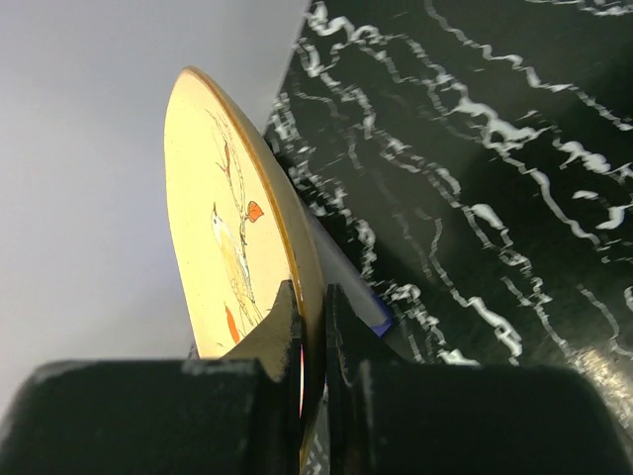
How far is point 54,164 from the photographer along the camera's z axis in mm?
375

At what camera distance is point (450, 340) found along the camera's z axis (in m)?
0.33

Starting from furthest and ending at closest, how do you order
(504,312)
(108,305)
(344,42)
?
(108,305), (344,42), (504,312)

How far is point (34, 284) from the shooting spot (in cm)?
46.7

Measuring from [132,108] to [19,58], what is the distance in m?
0.09

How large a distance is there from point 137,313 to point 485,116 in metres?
0.58

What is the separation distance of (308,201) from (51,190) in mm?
266

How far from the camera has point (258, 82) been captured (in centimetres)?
43.6

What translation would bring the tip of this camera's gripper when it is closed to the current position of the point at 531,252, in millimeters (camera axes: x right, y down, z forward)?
(147, -12, 116)

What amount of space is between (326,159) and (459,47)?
16.9 centimetres

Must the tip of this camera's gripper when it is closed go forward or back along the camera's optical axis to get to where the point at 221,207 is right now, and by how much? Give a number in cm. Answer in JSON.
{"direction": "forward", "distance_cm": 6.1}

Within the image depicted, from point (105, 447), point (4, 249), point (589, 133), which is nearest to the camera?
point (105, 447)

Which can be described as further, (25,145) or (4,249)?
(4,249)

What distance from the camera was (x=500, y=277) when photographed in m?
0.28

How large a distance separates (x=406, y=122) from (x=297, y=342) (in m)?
0.28

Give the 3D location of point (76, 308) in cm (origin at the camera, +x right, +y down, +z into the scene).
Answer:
(-34.3, 9.3, 53.9)

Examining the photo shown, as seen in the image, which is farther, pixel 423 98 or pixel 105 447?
pixel 423 98

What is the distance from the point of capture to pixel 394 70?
328 mm

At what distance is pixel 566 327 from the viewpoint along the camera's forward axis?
0.26 meters

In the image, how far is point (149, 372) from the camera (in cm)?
3.3

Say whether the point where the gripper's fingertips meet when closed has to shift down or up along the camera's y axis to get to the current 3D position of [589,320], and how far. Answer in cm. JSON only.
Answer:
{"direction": "down", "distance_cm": 3.0}

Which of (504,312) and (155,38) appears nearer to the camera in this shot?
(504,312)

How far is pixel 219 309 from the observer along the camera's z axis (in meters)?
0.26

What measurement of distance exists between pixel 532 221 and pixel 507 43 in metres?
0.12

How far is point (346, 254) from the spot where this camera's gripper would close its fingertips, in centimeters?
26.1

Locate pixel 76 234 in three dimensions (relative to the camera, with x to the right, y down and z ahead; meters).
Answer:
(-0.285, -0.009, 0.449)

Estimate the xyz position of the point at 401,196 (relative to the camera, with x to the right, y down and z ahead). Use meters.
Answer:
(0.071, -0.040, 0.343)
